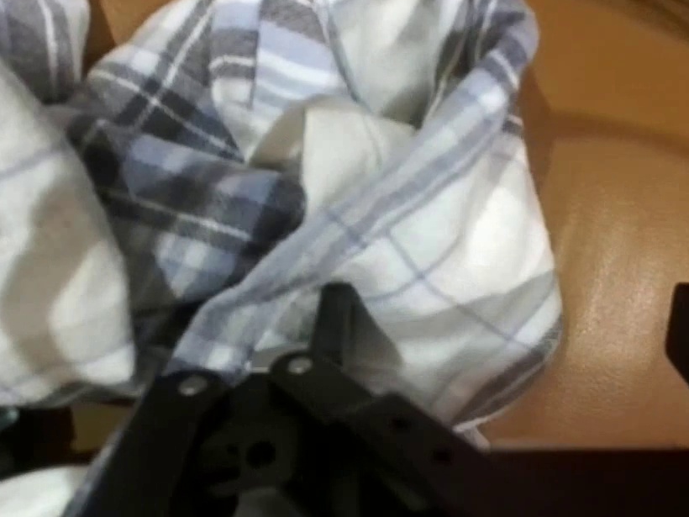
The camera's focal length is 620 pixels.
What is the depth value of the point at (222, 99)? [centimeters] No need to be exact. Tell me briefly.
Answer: Roughly 16 centimetres.
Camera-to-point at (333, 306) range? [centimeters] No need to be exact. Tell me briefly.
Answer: Close to 14 centimetres.
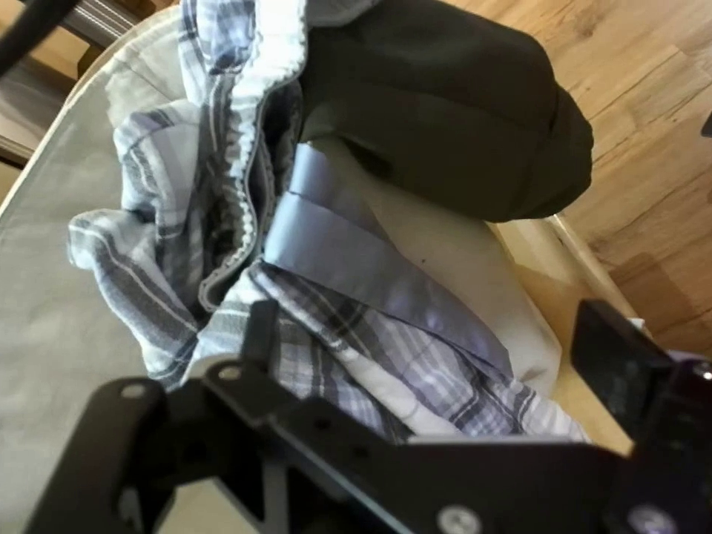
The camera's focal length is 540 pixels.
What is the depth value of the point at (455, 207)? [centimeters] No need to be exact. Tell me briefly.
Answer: Roughly 34 centimetres.
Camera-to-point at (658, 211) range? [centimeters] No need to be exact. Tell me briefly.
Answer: Close to 100 centimetres.
